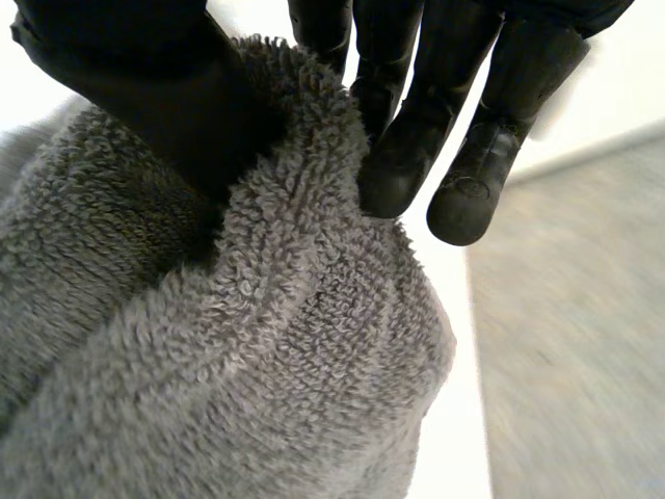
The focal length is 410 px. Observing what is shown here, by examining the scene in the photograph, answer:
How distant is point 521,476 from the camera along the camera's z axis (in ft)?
1.746

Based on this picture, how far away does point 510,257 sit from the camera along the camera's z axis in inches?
28.11

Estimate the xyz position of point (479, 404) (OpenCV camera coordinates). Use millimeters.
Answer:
(224, 236, 605)

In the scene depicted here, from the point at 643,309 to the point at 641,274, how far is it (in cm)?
5.4

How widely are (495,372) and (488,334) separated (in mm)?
64

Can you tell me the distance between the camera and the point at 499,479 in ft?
1.784

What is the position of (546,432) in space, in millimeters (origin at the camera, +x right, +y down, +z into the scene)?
(291, 250, 543)

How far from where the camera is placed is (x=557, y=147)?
0.730 meters

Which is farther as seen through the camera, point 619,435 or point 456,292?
point 456,292

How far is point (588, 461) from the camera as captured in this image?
50.2 cm

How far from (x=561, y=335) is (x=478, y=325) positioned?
0.406 feet

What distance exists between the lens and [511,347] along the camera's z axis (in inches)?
24.78

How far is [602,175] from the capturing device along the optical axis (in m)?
0.701

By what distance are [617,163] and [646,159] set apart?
4.0 cm

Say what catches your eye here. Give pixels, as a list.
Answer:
- towel (260, 363)

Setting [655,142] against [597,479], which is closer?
[597,479]

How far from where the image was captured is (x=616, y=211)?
2.138 feet
